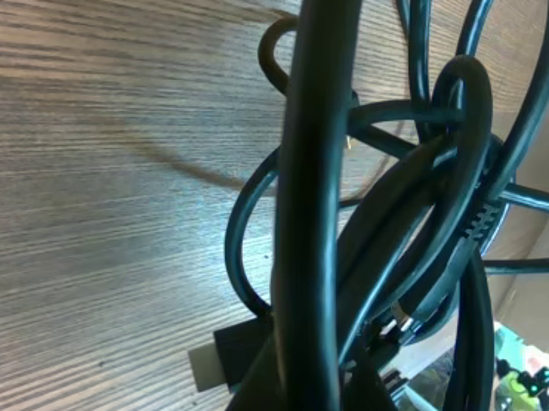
i need the depth for the point at (372,244)

It's roughly 104 mm from the lens.

depth of the point at (92,212)

Looks like 189 mm.

From the camera's point of view, is the point at (401,86) more than 480 mm away? Answer yes or no.

No.

what depth is the point at (88,300) at

Approximately 210 mm.

